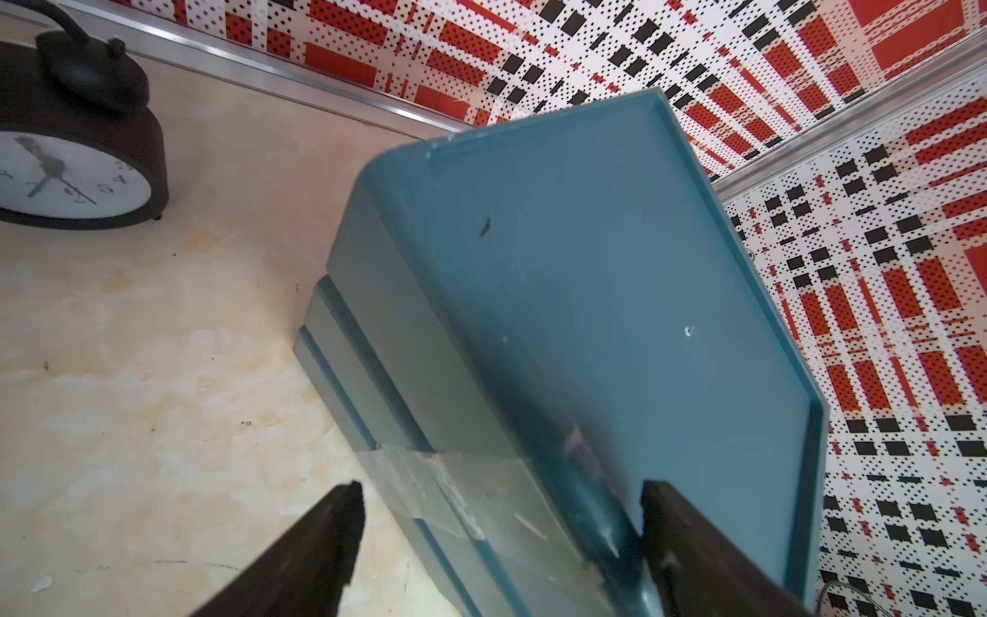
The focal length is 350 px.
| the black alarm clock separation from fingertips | 25.1 centimetres. |
